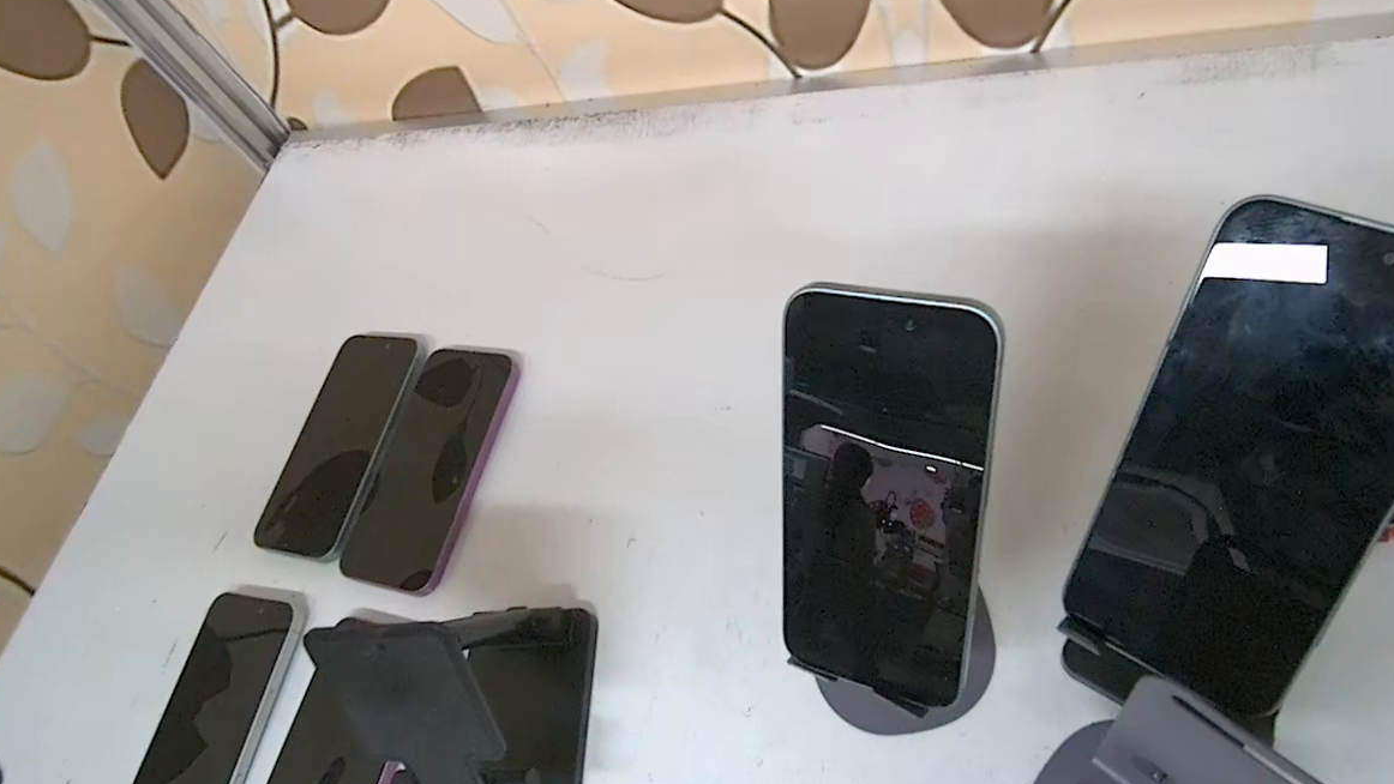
How long is the purple phone at [427, 469], measured along its longest visible side? No need to be exact. Spell it out.
=> fifteen centimetres
How far is the purple phone at [427, 469] from where the picture was taken? No need to be exact. Spell it out.
=> fifty centimetres
In this picture, how far from the camera is the black phone stand at [468, 699]? No need to be exact. Spell it out.
=> thirty-two centimetres
